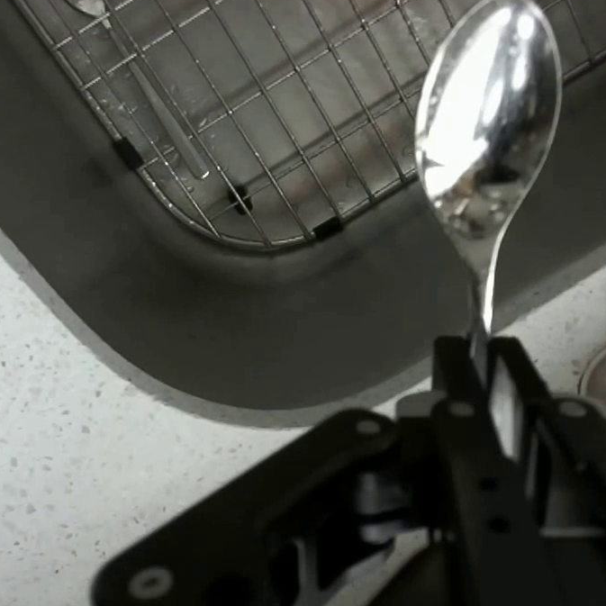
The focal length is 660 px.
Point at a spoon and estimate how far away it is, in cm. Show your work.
Pixel: (492, 86)
Opposite edges: (416, 166), (525, 195)
Span in the image = sqrt((525 - 416)**2 + (195 - 166)**2) = 113 px
True span ~ 2.7 cm
Distance = focal length * true span / span in the image = 660 * 2.7 / 113 = 15.8 cm
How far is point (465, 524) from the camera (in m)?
0.088
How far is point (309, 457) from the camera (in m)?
0.110
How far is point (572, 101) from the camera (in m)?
0.481
